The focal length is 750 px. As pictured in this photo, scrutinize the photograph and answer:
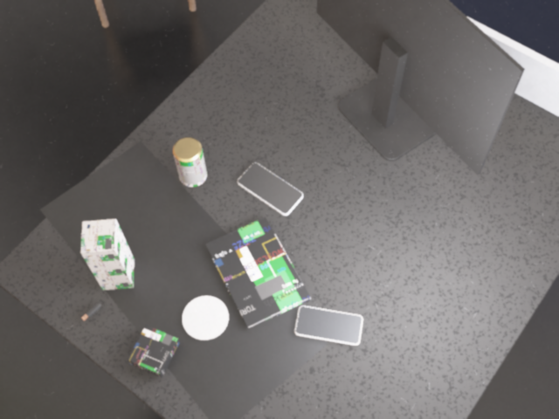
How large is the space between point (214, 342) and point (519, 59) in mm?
991

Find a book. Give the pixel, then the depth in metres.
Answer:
(257, 272), 1.672 metres

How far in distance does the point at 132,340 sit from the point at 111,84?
66.96 inches

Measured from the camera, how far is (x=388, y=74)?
5.564ft

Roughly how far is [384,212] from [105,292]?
66.4 centimetres

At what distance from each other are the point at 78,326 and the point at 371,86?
92.4cm

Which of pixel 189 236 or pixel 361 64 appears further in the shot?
pixel 361 64

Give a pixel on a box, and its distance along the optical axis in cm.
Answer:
(154,351), 157.5 cm

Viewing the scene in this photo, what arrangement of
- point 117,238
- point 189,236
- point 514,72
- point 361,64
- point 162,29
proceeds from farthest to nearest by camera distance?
point 162,29 → point 361,64 → point 189,236 → point 117,238 → point 514,72

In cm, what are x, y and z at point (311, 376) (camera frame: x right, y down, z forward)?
(6.7, 35.1, 157.5)

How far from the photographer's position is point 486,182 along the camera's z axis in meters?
1.79

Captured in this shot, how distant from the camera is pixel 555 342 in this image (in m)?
2.53

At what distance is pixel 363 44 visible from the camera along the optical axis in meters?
1.77

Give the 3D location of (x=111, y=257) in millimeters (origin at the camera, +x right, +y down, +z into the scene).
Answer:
(-342, 97, 1527)

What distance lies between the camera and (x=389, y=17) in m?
1.61

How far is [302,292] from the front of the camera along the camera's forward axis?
1.65 m

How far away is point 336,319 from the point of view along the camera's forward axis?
162.4 cm

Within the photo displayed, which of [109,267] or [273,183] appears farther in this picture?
[273,183]

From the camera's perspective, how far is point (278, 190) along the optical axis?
5.835 ft
